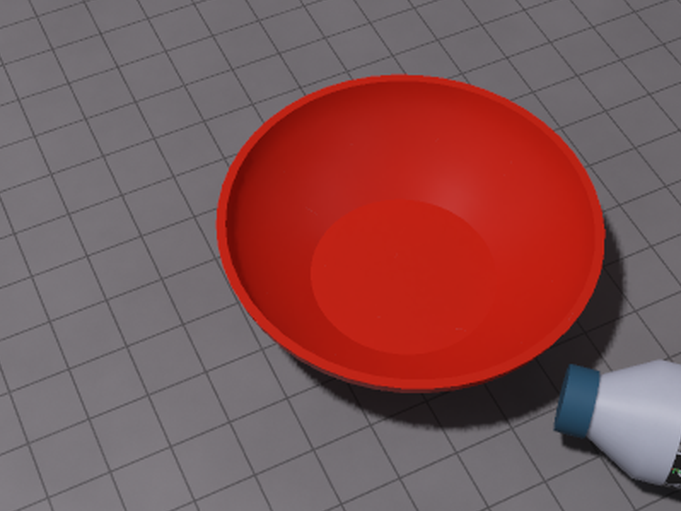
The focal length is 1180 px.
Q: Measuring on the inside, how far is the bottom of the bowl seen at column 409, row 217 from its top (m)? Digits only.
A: 0.046
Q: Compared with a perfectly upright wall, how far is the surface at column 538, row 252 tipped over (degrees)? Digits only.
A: 46
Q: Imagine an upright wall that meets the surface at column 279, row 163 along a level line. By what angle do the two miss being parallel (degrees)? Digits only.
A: 36
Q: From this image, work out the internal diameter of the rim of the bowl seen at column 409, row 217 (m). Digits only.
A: 0.168
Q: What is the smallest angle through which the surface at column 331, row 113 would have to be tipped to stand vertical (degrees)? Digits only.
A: 28
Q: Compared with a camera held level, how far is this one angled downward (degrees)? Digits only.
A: 55
